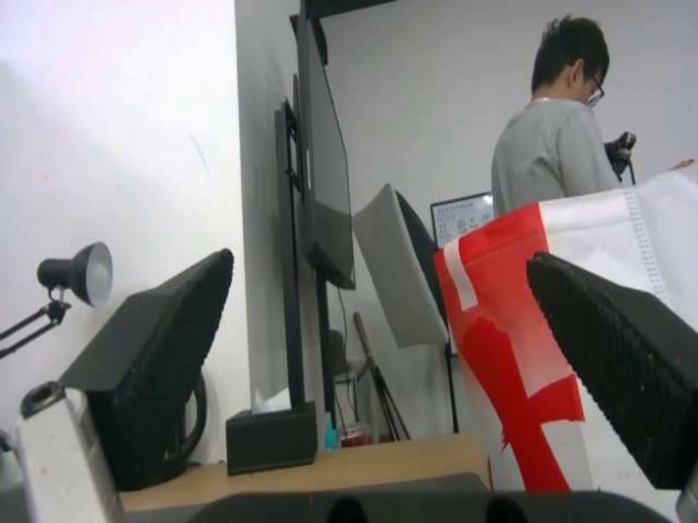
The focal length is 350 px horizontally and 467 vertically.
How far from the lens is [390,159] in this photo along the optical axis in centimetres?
311.1

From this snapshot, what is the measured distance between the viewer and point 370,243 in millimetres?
2002

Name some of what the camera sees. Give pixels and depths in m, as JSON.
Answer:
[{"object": "bag", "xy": [509, 349], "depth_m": 0.342}]

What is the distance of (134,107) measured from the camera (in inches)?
42.61

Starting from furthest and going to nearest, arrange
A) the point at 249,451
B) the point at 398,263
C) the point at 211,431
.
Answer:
the point at 398,263 → the point at 211,431 → the point at 249,451

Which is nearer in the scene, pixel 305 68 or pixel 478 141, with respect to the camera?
pixel 305 68

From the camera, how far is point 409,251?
69.18 inches

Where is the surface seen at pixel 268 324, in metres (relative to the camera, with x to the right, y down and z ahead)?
(-0.268, 0.149, 1.104)

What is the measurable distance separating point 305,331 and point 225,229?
1.592ft

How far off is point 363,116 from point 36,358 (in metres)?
2.689

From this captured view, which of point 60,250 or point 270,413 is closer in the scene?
point 270,413

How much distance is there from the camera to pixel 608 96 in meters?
2.826

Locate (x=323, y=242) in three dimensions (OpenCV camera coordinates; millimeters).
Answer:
(-86, -38, 1009)

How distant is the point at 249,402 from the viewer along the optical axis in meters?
0.944

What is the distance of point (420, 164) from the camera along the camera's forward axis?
10.023ft

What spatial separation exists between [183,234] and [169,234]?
1.70 inches

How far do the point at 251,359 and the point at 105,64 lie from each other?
0.855m

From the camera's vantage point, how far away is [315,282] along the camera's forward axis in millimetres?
1569
